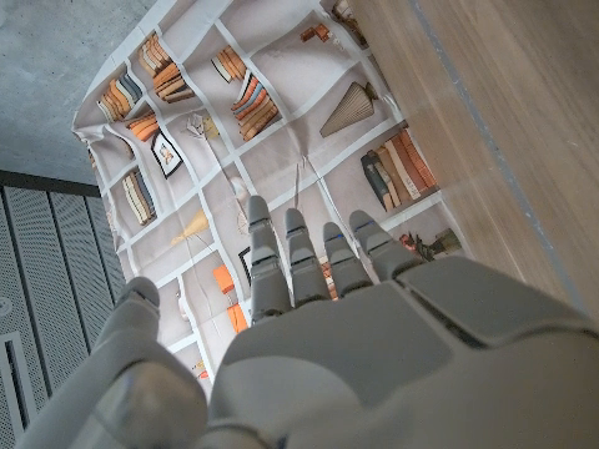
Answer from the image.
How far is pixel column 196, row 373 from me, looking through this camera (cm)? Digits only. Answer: 70.5
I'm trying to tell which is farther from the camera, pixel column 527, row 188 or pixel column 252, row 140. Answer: pixel column 252, row 140
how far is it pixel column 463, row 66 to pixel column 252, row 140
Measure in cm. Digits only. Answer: 47.0
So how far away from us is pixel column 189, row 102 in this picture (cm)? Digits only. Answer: 76.8
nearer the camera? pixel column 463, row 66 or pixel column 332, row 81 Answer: pixel column 463, row 66
